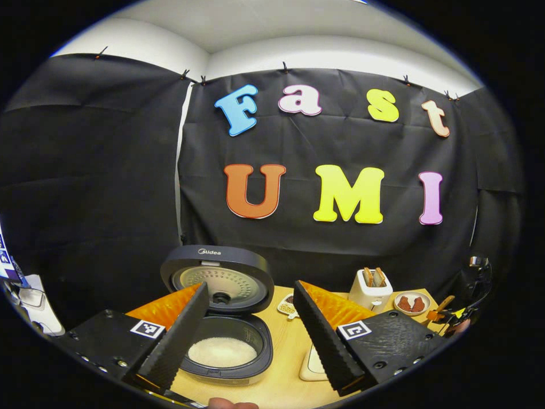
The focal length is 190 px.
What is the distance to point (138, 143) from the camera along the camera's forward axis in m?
0.691

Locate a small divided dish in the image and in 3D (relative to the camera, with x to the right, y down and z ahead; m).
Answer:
(287, 306), at (0.063, 0.425, 0.580)

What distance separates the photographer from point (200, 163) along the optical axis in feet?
3.093

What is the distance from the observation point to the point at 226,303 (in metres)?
0.335

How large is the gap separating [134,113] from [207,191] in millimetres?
657

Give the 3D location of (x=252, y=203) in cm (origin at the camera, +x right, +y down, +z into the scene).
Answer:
(-9.8, -0.6, 89.4)

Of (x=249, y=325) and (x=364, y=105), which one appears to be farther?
(x=364, y=105)

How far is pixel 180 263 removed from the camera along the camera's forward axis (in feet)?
0.840

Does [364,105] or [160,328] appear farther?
[364,105]

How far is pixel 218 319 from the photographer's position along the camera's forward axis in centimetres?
34.3

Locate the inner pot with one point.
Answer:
(224, 350)

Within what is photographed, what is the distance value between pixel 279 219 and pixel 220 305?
0.562m

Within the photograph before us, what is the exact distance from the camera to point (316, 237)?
808 millimetres

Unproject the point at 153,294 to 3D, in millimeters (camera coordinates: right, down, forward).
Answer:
(-655, 579, 747)

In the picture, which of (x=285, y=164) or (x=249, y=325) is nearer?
(x=249, y=325)

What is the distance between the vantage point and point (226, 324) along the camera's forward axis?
348mm

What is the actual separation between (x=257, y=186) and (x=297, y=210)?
0.240 metres

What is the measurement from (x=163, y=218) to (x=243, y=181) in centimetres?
48.5

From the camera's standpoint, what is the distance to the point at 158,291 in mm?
777

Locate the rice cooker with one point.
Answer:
(222,319)
